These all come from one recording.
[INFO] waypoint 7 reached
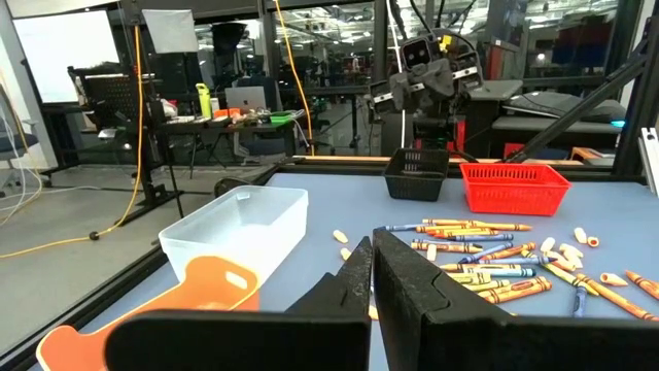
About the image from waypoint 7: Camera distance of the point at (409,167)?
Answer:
The point at (409,167) sits about 73.1 centimeters away.
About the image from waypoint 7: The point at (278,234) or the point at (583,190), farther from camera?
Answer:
The point at (583,190), I'd say.
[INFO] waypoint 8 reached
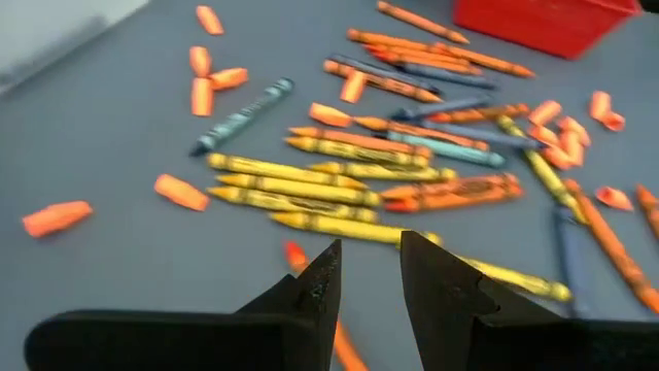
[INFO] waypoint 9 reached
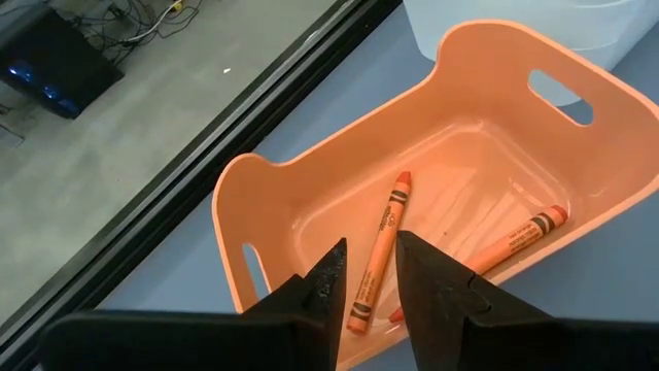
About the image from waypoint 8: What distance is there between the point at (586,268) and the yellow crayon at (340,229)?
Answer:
Looks like 14.7 centimeters.
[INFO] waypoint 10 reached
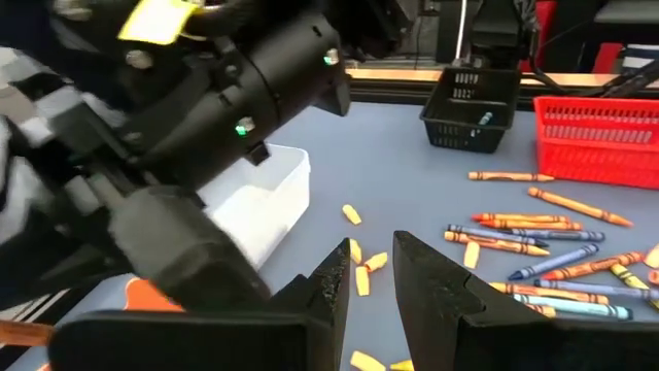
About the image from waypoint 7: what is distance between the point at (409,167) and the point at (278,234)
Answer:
Roughly 40.5 centimeters.
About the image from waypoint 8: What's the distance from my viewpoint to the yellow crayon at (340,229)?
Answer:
Roughly 17.7 centimeters from the viewpoint.
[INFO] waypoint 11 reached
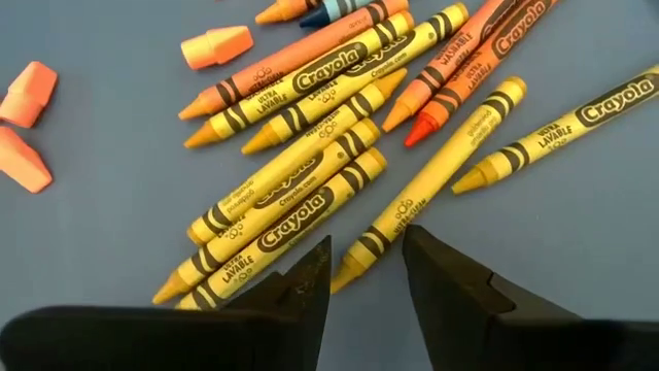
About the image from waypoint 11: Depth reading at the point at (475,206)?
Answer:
Close to 10.1 centimeters.
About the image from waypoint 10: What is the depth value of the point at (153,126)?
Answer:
It's roughly 12.2 centimeters from the lens.
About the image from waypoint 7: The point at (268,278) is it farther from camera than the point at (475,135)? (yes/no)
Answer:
No
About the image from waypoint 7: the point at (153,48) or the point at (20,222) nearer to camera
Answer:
Pretty sure it's the point at (20,222).
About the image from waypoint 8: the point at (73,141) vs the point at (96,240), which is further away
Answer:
The farther one is the point at (73,141).
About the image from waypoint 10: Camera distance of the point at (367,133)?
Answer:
Around 52.0 centimeters.
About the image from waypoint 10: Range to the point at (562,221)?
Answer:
Roughly 33.0 centimeters.
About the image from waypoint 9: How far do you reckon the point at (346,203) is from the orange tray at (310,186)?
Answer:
It comes to 2.3 centimeters.
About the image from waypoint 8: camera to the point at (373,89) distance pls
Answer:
Looks like 25.6 centimeters.
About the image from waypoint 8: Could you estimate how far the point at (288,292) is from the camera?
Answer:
It's 6.5 centimeters away.
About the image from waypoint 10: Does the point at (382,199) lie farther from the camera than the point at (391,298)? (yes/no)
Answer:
Yes
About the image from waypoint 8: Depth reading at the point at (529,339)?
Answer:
The depth is 4.5 centimeters.
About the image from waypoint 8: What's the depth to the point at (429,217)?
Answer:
Close to 19.6 centimeters.
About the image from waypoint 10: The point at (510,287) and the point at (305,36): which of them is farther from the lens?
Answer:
The point at (510,287) is further away.
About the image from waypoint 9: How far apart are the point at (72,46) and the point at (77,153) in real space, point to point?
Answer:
About 64.8 centimeters.
